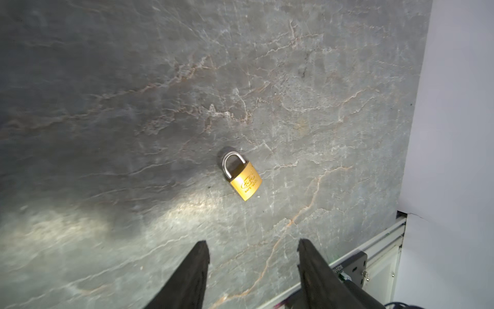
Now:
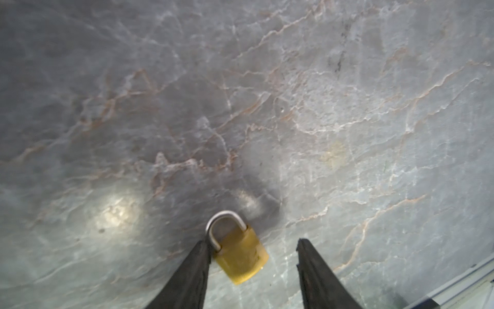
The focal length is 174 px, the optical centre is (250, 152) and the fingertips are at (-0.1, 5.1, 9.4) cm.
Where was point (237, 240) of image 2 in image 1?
[241, 170]
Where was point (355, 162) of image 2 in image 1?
[312, 134]
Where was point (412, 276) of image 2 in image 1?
[348, 227]
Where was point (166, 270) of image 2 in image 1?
[204, 184]
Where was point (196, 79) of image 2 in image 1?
[234, 66]
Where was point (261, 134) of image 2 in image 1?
[264, 105]
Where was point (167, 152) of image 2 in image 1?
[215, 104]
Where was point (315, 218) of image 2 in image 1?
[291, 167]
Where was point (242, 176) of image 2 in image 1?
[252, 128]
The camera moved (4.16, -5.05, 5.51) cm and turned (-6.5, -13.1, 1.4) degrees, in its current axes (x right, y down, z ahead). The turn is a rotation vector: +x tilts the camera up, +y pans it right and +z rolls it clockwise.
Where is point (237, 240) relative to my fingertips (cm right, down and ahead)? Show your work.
In image 1: (241, 170)
Lens distortion: small
Corrected for the turn = (241, 170) rotated by (6.5, 13.1, -1.4) degrees = (281, 150)
Shift in y = 150 − 240 = -90 px
Pixels from centre = 150 − 152 = -2 px
Depth = (focal length × move down − pixels from centre × move ahead) ÷ shift = (174 × (-5.05) − (-2) × 5.51) ÷ (-90) = (-878.7 − (-11.02)) ÷ (-90) = -867.68 ÷ (-90) = 9.6 cm
Right of the camera ≈ -0.7 cm
Down from the camera ≈ 4.6 cm
From the fingertips = (right, down, depth) − fingertips = (-0.7, 4.6, 9.6) − (-0.1, 5.1, 9.4) = (-0.6, -0.5, 0.2) cm
Would closing now pinch that exact spot? yes
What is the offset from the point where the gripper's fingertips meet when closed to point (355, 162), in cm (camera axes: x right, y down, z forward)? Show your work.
In image 1: (312, 134)
Lens distortion: small
Corrected for the turn = (312, 134) rotated by (6.5, 13.1, -1.4) degrees = (363, 108)
Shift in y = 108 − 162 = -54 px
Pixels from centre = 108 − 152 = -44 px
Depth = (focal length × move down − pixels from centre × move ahead) ÷ shift = (174 × (-5.05) − (-44) × 5.51) ÷ (-54) = (-878.7 − (-242.44)) ÷ (-54) = -636.26 ÷ (-54) = 11.8 cm
Right of the camera = (x − centre x) × depth ÷ focal length = (355 − 250) × 11.8 ÷ 174 = 7.1 cm
Down from the camera = (y − centre y) × depth ÷ focal length = (162 − 152) × 11.8 ÷ 174 = 0.7 cm
From the fingertips = (right, down, depth) − fingertips = (7.1, 0.7, 11.8) − (-0.1, 5.1, 9.4) = (7.2, -4.4, 2.4) cm
Would closing now pinch that exact spot? no
